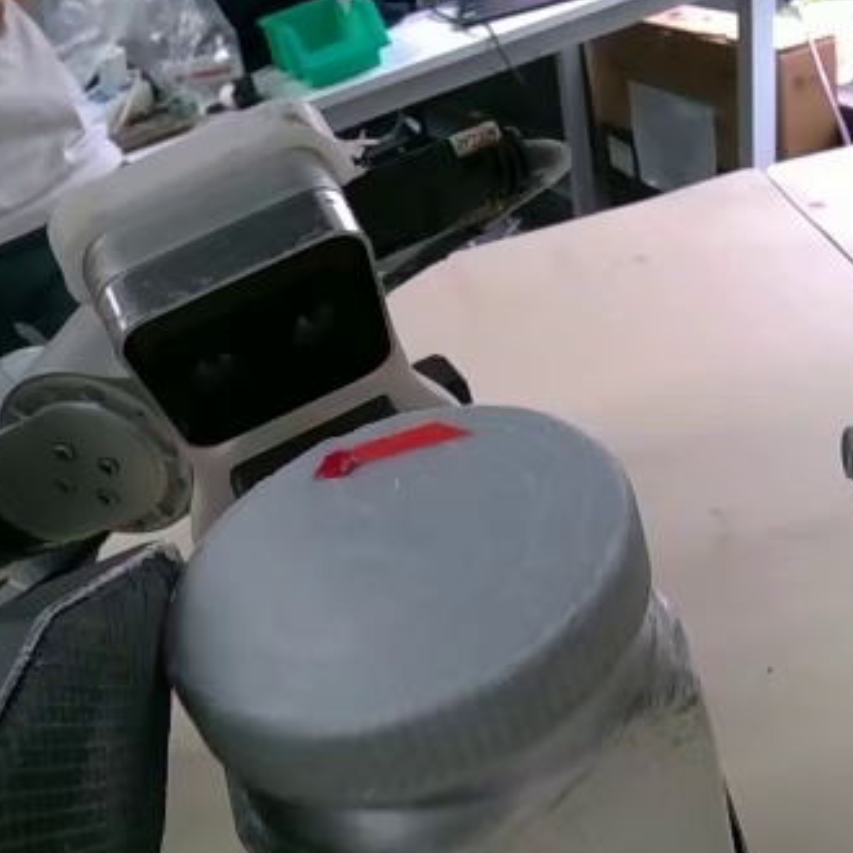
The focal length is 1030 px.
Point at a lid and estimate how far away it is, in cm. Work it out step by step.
Position in the image: (389, 621)
Edges: (181, 697), (640, 522)
Size in pixels = sqrt((640 - 181)^2 + (697 - 522)^2) = 491 px
Actual size ≈ 4.3 cm
Distance from the camera = focal length * actual size / size in pixels = 1030 * 4.3 / 491 = 9.0 cm
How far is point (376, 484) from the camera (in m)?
0.110
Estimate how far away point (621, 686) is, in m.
0.081
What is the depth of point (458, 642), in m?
0.083
